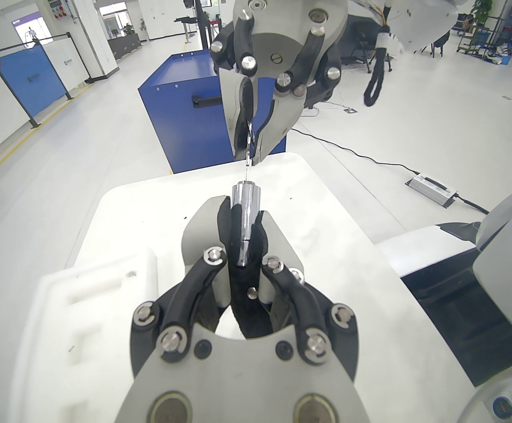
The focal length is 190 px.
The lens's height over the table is 13 inches.
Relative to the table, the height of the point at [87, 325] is 1 inch.
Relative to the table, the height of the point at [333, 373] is 10 inches.
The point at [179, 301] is 10 inches above the table.
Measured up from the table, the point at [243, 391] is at 10 inches.
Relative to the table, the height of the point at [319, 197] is 0 inches.
